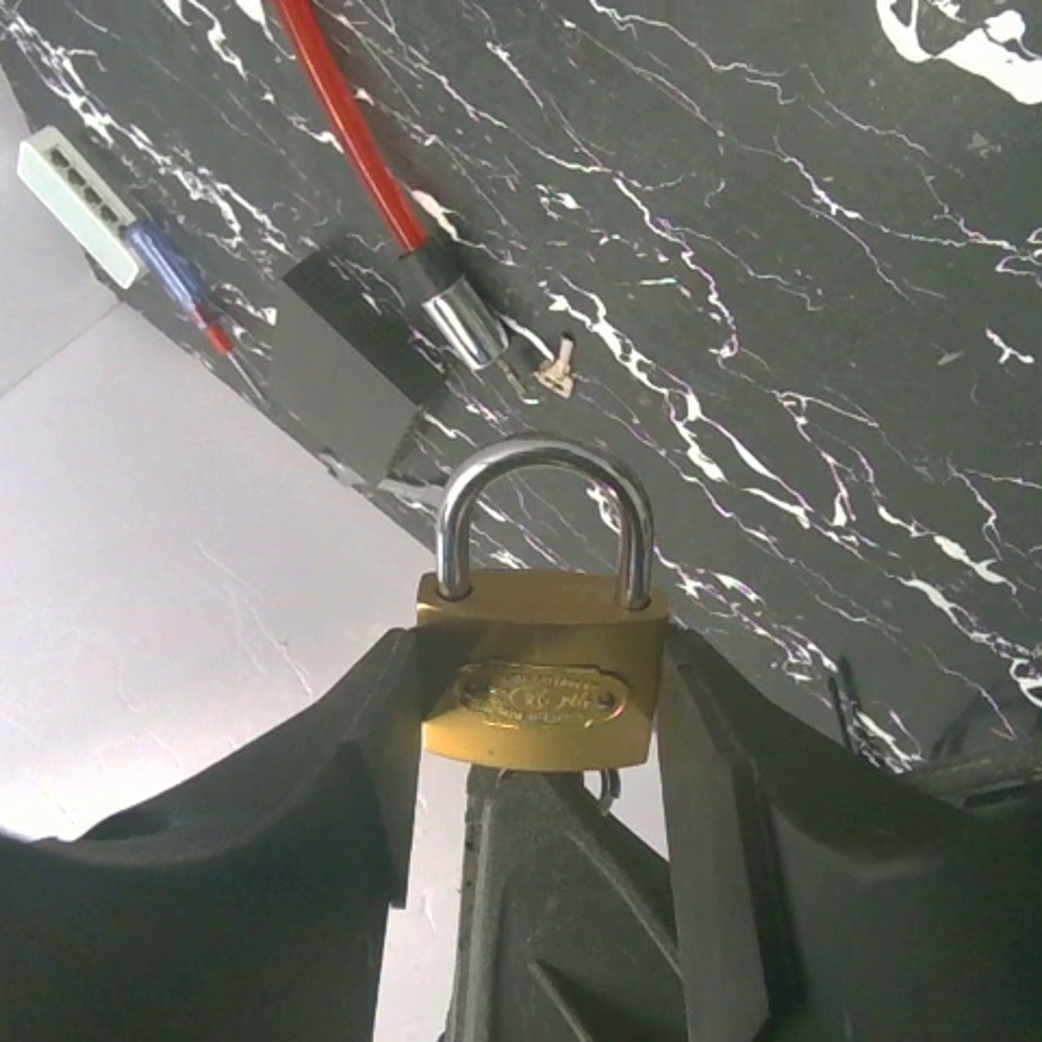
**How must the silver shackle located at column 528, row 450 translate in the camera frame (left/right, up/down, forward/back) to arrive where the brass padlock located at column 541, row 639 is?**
0.002m right / 0.026m down / 0.010m forward

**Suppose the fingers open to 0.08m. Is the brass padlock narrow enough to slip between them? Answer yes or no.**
yes

